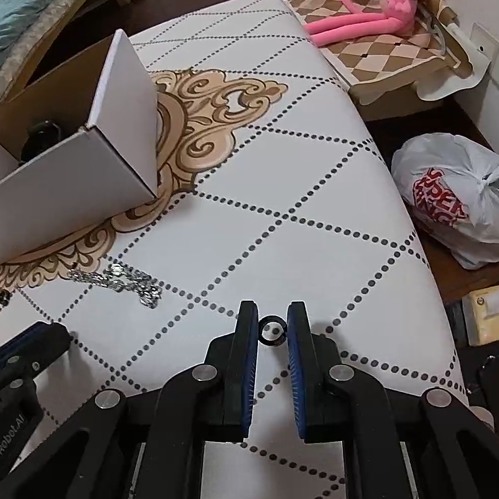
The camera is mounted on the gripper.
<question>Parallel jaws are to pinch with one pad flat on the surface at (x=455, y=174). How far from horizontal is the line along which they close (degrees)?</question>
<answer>61</answer>
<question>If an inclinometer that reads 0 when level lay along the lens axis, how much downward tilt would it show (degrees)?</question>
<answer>63</answer>
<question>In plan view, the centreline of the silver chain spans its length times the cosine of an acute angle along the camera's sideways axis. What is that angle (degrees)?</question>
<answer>15</answer>
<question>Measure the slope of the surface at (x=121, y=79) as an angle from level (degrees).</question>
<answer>88</answer>
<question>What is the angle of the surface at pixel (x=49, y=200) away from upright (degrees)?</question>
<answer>1</answer>
